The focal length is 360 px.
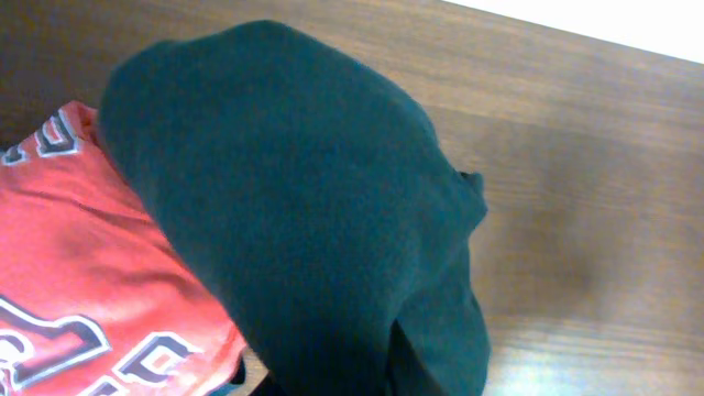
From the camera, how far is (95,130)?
20.5 centimetres

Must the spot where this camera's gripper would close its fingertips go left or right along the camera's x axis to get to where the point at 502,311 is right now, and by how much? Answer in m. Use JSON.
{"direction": "right", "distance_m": 0.165}

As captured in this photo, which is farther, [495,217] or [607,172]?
[607,172]

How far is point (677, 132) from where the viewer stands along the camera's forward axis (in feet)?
1.63

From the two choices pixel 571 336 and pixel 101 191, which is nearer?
pixel 101 191

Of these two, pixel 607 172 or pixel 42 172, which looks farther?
pixel 607 172

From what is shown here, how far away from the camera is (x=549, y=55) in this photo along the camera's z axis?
0.47 m

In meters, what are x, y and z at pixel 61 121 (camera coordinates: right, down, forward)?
(-0.168, -0.044, 0.203)

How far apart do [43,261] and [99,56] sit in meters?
0.26

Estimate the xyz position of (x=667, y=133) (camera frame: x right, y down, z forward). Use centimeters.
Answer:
(43.6, -9.1, 49.1)

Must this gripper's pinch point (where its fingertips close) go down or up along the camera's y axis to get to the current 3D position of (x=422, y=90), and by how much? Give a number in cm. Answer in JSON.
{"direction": "up", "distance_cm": 16.1}

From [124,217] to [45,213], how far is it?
0.04m

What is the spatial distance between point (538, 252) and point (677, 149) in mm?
277

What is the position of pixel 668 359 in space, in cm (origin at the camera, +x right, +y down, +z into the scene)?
(38.1, 19.4, 42.9)

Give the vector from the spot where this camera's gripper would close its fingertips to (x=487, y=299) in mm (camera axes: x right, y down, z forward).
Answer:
(149, 78, 297)

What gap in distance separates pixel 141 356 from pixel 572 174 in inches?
18.90

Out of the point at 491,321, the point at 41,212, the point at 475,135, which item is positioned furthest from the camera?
the point at 475,135

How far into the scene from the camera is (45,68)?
0.34m

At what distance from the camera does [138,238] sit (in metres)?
0.20

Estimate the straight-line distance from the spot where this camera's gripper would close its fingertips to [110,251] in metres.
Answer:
0.16

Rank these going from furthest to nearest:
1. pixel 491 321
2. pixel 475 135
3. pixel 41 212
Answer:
pixel 475 135 > pixel 491 321 > pixel 41 212

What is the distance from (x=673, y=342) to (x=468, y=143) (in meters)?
0.35

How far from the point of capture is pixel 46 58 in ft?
1.11

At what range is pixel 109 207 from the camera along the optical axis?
190 millimetres

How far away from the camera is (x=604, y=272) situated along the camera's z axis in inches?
16.96

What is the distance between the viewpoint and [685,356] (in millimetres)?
435

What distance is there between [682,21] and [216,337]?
64.0cm
